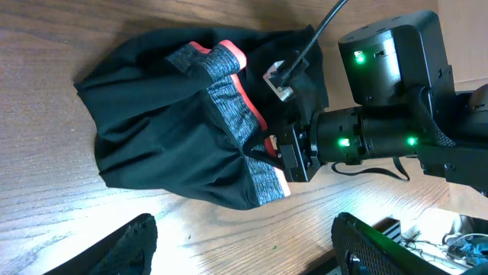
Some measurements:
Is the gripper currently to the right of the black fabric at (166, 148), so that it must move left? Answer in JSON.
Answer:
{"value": true}
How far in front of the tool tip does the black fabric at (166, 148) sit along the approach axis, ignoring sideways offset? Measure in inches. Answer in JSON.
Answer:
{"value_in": 7.2}
